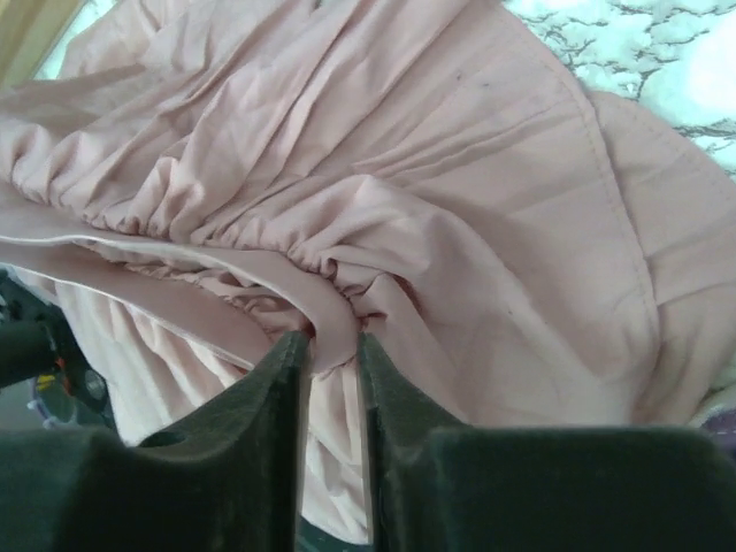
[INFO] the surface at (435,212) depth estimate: 0.24 meters
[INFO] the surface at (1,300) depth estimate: 0.56 meters
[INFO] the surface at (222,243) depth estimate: 0.28 meters
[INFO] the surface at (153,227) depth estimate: 0.28 meters
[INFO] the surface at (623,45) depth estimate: 0.22 meters
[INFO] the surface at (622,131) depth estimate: 0.22 meters
